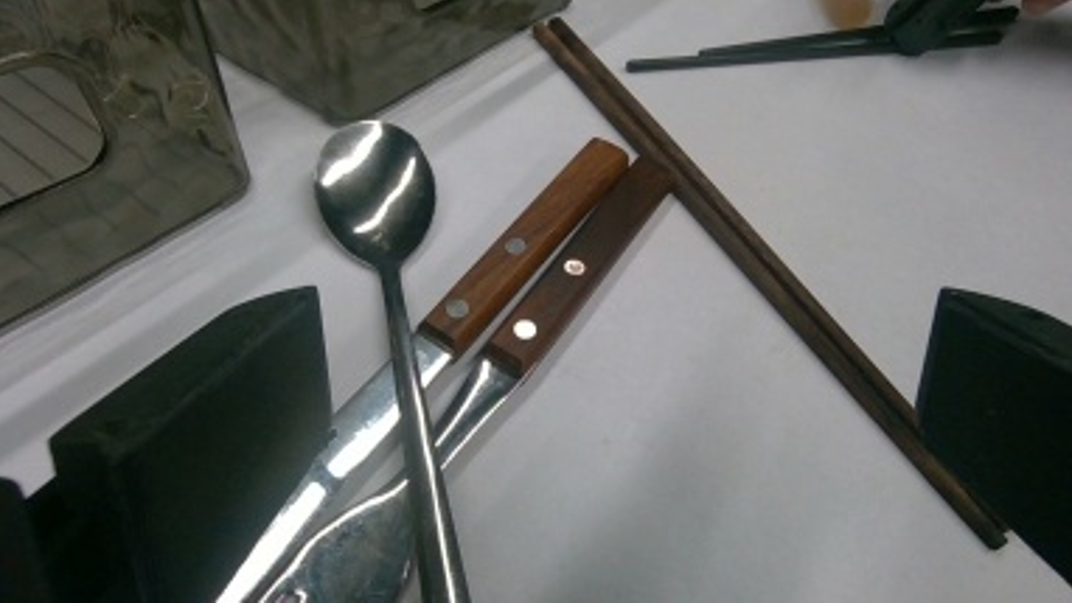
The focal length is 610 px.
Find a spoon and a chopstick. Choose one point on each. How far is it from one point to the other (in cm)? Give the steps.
Spoon: at (374, 175), depth ≈ 18.7 cm
Chopstick: at (725, 225), depth ≈ 20.5 cm
Difference across the image ≈ 11.4 cm
Depth difference = 20.5 - 18.7 = 1.8 cm
Straight-line distance = sqrt(difference across the image^2 + depth difference^2) = sqrt(11.4^2 + 1.8^2) = 11.5 cm
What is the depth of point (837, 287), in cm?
19.9
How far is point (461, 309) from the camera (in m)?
0.161
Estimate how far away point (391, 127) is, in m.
0.194
